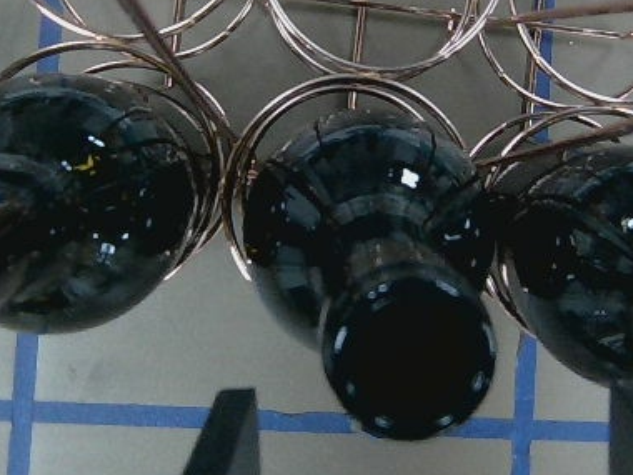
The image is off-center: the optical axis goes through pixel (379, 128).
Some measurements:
**What translation, in cm, carries the fingertip point onto the wine? Express it along the camera axes: x right, y down, z forward.**
-0.8, -3.6, -4.0

